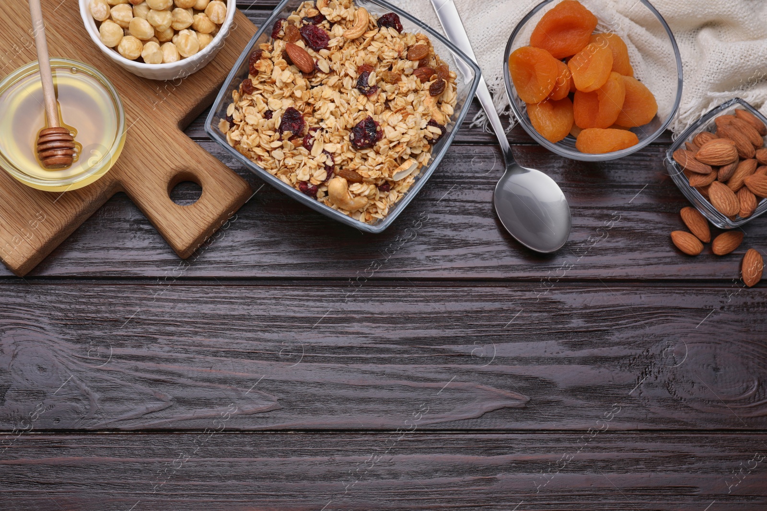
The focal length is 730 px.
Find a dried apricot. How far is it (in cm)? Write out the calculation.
Position in the image: (604, 140)
Edge pixels: (575, 141), (638, 139)
Span in the image = √((638 - 575)² + (141 - 139)²) = 63 px
Actual span ≈ 4.1 cm
Distance = focal length · actual span / span in the image = 730 · 4.1 / 63 = 47.5 cm
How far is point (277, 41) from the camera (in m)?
0.452
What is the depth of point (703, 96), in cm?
50.5
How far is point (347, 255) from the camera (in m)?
0.487
